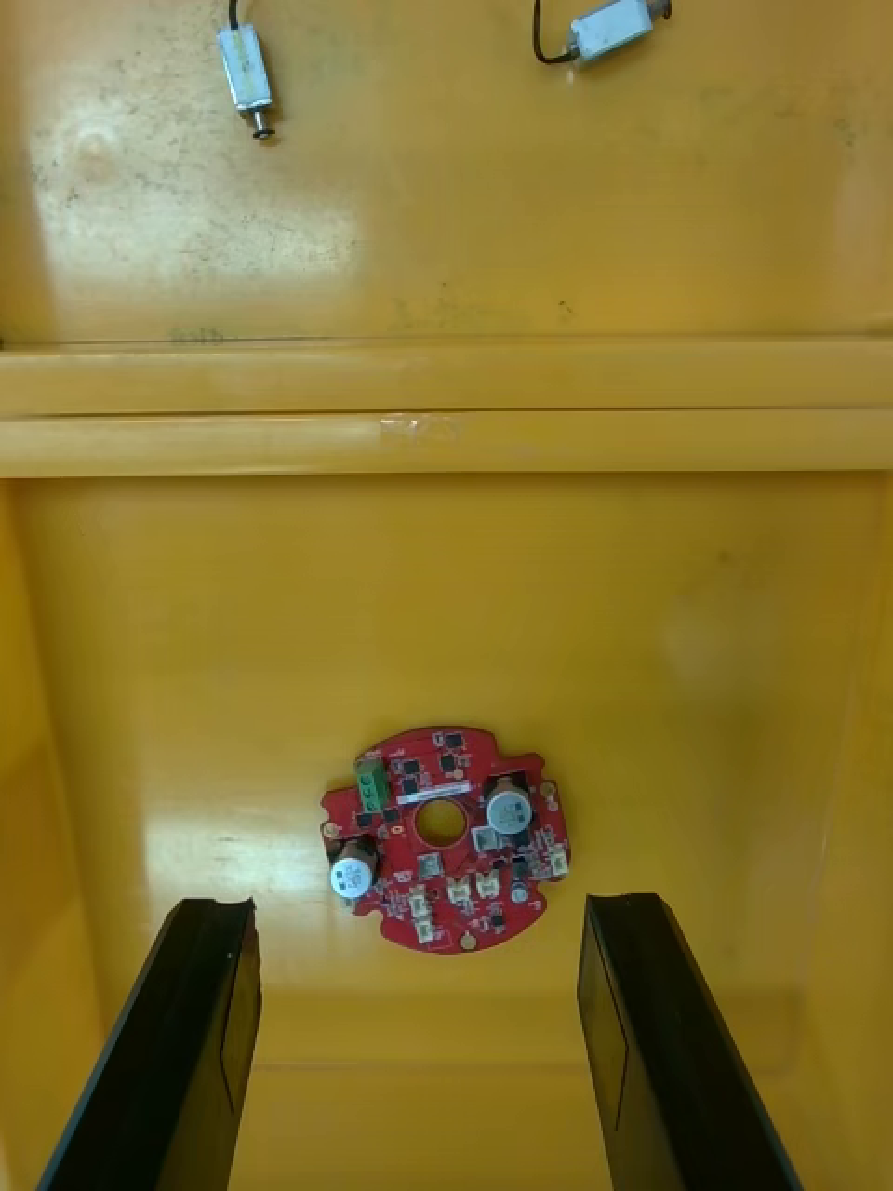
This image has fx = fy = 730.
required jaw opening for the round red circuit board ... 8.7 cm.
